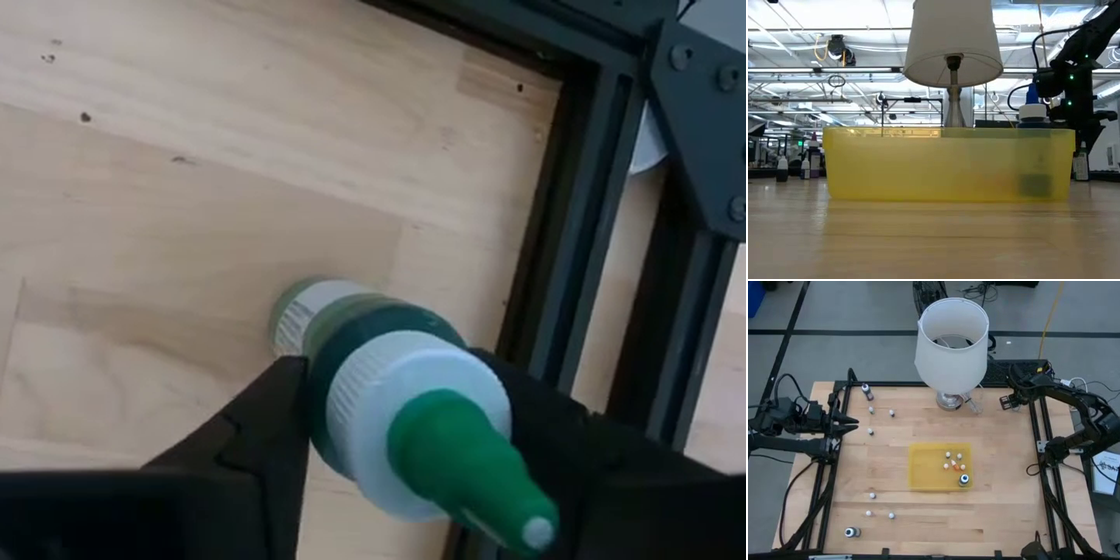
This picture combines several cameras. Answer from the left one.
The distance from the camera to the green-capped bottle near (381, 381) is 79 millimetres.
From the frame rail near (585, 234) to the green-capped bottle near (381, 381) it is 125 millimetres.
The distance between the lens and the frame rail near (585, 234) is 177 millimetres.
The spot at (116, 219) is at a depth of 145 millimetres.
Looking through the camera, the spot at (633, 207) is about 200 millimetres away.
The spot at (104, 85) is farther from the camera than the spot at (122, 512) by 108 millimetres.
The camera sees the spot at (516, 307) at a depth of 184 millimetres.
